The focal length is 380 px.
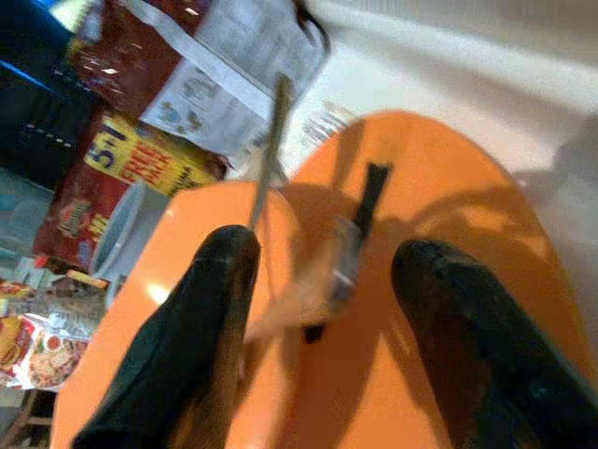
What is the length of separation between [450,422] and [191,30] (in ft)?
0.976

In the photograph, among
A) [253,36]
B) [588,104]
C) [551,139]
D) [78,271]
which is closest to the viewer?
[588,104]

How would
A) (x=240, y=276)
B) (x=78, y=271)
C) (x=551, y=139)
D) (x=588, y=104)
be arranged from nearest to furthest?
(x=240, y=276) < (x=588, y=104) < (x=551, y=139) < (x=78, y=271)

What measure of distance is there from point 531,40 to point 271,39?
22.3 cm

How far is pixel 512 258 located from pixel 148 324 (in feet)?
0.358

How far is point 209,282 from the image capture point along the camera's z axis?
2.78 inches

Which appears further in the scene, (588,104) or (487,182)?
(487,182)

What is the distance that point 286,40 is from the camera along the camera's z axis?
294 mm

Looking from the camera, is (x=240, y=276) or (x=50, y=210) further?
(x=50, y=210)

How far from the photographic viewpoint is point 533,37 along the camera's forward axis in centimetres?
10.5

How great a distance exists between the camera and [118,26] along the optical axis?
273 millimetres

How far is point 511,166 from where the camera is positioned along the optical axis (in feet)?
0.464

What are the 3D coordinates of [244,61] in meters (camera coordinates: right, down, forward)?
(-0.043, -0.126, 0.300)

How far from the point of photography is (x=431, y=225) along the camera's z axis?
145 millimetres

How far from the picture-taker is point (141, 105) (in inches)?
12.02

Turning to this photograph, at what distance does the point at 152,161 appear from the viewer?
345 millimetres

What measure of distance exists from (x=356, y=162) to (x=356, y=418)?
0.383 feet

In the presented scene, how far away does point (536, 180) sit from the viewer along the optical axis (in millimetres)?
132

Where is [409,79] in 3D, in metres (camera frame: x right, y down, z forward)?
(0.062, -0.078, 0.209)

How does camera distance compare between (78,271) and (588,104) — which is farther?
(78,271)

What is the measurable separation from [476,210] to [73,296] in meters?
0.482

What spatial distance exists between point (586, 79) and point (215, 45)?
258 mm

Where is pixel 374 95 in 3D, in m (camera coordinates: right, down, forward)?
(0.047, -0.078, 0.237)
